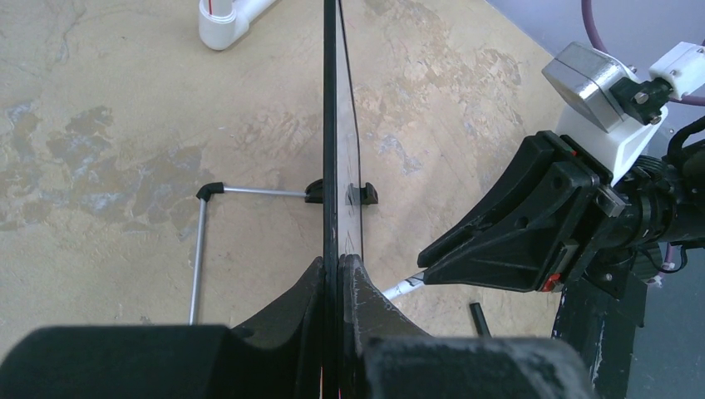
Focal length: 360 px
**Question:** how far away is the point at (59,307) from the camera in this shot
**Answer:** The point at (59,307) sits about 0.264 m away.

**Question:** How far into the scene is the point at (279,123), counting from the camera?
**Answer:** It's 0.373 m away.

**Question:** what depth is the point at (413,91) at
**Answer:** The depth is 0.453 m.

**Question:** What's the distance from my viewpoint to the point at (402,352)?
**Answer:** Approximately 0.033 m.

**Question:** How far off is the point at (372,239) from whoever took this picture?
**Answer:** That's 0.368 m.

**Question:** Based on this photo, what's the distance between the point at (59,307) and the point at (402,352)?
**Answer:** I get 0.330 m.

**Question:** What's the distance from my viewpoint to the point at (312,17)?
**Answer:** The depth is 0.434 m.

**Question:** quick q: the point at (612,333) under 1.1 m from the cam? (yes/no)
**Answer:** Yes

